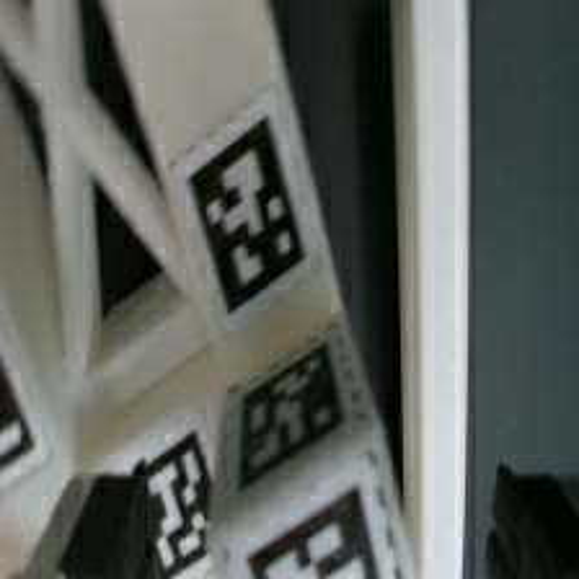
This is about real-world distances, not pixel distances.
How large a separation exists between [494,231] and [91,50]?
0.193 meters

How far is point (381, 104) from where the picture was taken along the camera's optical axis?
18.8cm

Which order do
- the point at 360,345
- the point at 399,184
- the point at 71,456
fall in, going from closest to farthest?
the point at 71,456
the point at 399,184
the point at 360,345

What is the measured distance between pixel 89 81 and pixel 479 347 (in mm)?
201

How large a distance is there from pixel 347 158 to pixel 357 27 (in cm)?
3.3

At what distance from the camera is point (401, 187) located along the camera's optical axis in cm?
18.6

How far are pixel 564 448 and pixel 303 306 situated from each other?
0.198m

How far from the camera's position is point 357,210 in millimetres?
196

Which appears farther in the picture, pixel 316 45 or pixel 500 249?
pixel 500 249

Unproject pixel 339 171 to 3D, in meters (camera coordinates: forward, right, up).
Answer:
(0.192, 0.022, 0.030)

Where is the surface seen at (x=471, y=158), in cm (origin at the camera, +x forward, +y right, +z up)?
(19.6, 8.5, 3.4)

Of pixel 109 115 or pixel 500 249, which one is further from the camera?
pixel 500 249

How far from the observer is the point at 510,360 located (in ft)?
0.711

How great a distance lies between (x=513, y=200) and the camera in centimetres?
20.1

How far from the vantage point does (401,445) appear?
0.221 meters

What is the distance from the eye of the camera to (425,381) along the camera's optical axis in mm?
181

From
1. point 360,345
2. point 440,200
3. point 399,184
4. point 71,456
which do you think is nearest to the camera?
point 71,456

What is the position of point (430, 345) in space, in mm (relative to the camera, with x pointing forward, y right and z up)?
(178, 60, -15)

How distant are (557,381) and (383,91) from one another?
13.2 cm

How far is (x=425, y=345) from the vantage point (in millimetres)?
178

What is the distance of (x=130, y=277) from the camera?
0.194 metres

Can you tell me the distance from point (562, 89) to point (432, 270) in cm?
8.7
